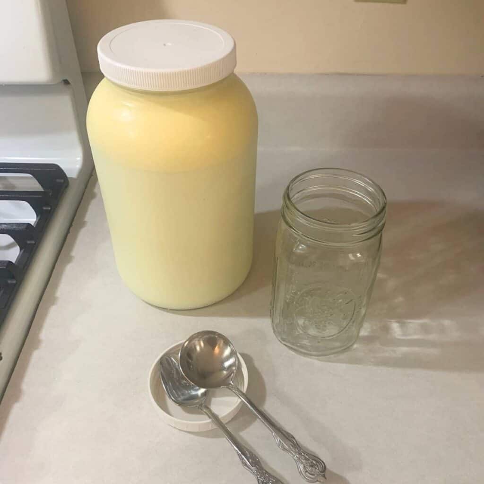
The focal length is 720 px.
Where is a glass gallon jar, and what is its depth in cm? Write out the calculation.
Position in the image: (176, 159)
Edge pixels: (160, 20), (189, 306)
Size in pixels = √((189 − 160)² + (306 − 20)²) = 287 px
Actual size ≈ 24.8 cm
Distance = focal length × actual size ÷ size in pixels = 720 × 24.8 ÷ 287 = 62.2 cm
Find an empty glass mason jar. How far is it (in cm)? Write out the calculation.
Position in the image: (325, 260)
Edge pixels: (309, 354), (341, 169)
Size in pixels = √((341 − 309)² + (354 − 169)²) = 188 px
Actual size ≈ 18.5 cm
Distance = focal length × actual size ÷ size in pixels = 720 × 18.5 ÷ 188 = 70.9 cm
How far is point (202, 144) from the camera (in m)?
0.603
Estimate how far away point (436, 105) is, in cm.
87.4
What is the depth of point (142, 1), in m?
0.802
